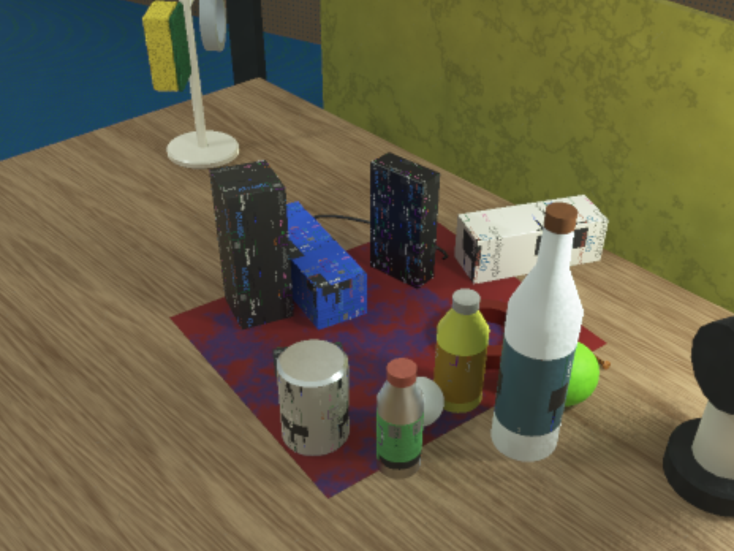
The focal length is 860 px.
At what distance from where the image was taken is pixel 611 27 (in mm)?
1314

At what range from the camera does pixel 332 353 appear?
0.91m

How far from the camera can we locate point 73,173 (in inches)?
56.43

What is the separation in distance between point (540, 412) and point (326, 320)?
1.103 ft

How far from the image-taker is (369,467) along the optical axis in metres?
0.93

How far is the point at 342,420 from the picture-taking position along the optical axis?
0.93 m

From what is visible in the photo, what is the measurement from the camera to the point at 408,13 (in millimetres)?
1622

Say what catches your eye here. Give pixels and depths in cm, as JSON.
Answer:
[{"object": "bottle", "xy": [461, 353], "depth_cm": 94.0}, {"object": "box", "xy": [404, 219], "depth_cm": 114.1}]

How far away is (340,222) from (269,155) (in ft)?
0.79

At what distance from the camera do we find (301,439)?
923 mm

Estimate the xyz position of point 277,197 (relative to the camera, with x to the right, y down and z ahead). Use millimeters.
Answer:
(-103, -91, 1028)

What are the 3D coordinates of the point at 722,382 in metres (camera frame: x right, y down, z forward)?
(0.342, 0.103, 0.797)

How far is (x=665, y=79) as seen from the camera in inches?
50.38
